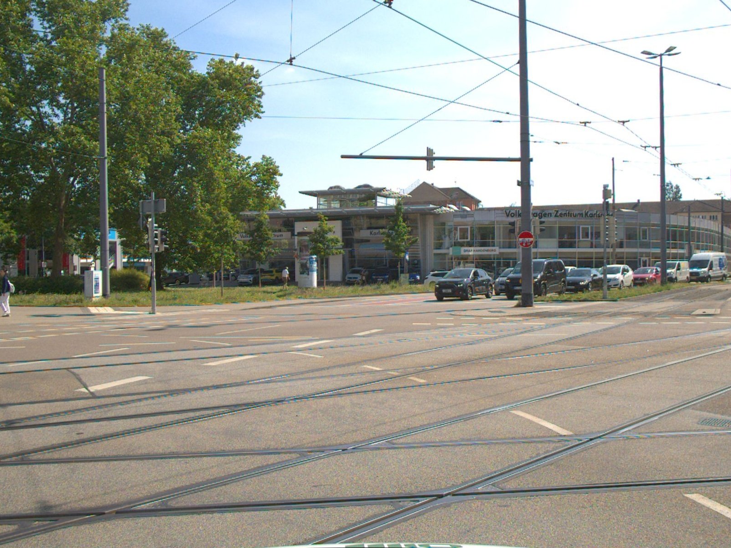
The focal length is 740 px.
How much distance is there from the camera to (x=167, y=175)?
52.9 m

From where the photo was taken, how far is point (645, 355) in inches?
504

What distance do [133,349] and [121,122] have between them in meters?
34.4

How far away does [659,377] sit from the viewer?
10.3m

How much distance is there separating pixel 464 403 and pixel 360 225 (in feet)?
231

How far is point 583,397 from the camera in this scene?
8895 millimetres

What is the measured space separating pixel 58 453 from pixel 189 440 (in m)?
1.12

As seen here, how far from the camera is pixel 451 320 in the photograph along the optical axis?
2148 centimetres

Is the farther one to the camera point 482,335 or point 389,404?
point 482,335

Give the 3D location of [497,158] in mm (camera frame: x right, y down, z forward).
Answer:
(5067, -4218, 28317)

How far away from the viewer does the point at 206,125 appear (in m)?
54.9

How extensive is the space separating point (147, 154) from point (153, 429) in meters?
39.6

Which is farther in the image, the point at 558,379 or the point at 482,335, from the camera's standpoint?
the point at 482,335

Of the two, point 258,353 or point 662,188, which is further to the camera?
point 662,188

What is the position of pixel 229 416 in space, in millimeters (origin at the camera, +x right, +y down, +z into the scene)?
(-1478, 1471, 8002)

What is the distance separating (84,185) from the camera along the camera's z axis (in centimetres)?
4378

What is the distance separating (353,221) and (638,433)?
72.2 meters

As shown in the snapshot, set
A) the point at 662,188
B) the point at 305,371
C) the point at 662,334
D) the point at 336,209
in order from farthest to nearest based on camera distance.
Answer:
1. the point at 336,209
2. the point at 662,188
3. the point at 662,334
4. the point at 305,371

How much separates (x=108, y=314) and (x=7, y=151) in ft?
58.8

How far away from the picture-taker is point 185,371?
11.4 m

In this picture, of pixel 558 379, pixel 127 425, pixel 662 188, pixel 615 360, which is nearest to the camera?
pixel 127 425

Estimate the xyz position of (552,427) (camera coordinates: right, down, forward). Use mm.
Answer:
(1814, 1418, 7173)

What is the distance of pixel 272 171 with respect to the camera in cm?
5648
